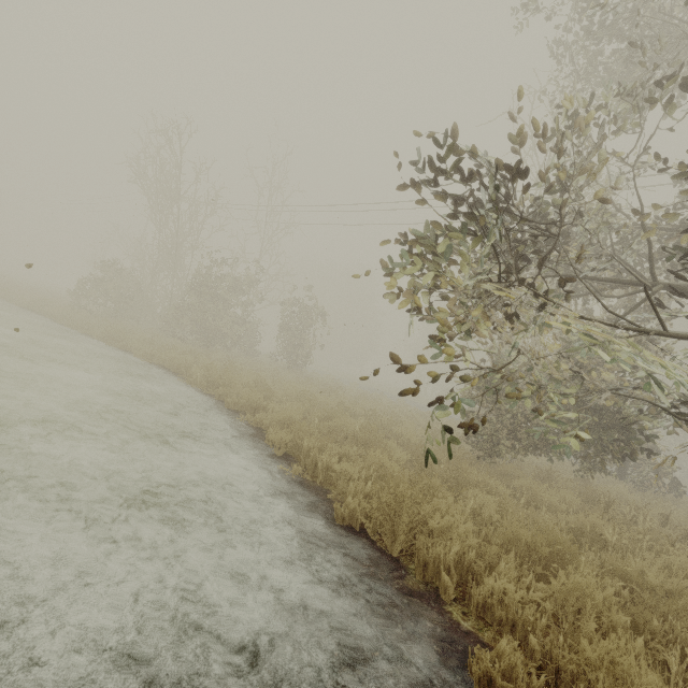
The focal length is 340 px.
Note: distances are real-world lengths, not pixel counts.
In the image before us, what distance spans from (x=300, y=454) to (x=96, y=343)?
11.1 m

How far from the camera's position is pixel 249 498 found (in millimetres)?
4551

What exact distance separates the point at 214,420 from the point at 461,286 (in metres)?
6.09

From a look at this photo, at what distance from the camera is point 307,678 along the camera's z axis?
232cm

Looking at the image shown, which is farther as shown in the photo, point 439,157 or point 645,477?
point 645,477

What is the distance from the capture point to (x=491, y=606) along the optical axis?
10.6 ft

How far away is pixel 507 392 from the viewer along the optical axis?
4.99m

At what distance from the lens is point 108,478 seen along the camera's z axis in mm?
4254

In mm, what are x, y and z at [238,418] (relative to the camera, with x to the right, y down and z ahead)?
(-2465, 1739, 8008)

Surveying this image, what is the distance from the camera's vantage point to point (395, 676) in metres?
2.48

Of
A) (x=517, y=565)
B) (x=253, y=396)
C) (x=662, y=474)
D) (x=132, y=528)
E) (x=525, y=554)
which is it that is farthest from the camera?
(x=662, y=474)

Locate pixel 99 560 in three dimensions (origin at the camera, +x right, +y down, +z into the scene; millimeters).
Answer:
(-2087, 1848, 2936)

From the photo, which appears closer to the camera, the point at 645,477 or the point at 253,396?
the point at 253,396

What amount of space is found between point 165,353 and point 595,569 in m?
12.7

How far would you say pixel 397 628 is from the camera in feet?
9.54

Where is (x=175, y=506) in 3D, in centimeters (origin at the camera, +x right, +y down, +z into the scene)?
(-196, 189, 400)

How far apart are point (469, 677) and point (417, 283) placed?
3425 mm

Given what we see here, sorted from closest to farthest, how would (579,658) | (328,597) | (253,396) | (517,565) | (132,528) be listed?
(579,658)
(328,597)
(132,528)
(517,565)
(253,396)

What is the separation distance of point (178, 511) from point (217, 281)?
15715 mm

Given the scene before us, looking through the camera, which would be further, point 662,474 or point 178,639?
point 662,474

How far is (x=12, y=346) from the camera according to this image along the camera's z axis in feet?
32.2

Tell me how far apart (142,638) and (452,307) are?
145 inches
